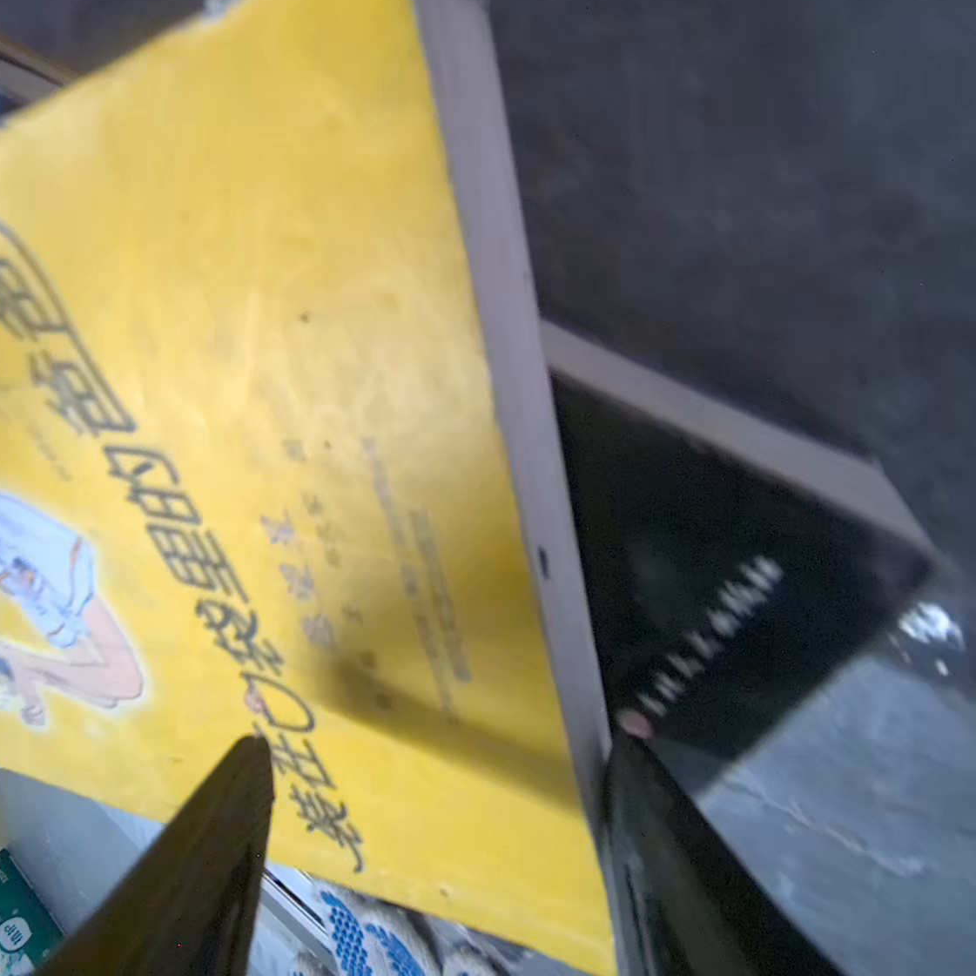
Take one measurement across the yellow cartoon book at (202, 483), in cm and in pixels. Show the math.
Real size: about 14.4 cm
Edges: (7, 119), (431, 911)
Size in the image = sqrt((431 - 7)^2 + (911 - 119)^2) = 898 px
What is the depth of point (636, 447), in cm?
8.1
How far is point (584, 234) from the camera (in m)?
0.11
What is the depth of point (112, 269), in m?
0.08
